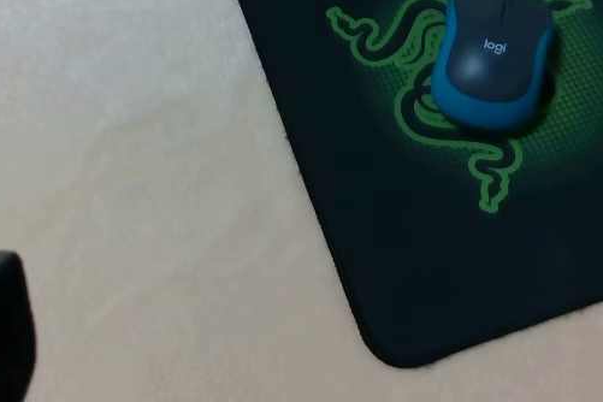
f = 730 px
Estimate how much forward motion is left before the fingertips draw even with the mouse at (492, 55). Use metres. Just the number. 0.248
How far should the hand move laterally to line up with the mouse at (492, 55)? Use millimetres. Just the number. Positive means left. -94
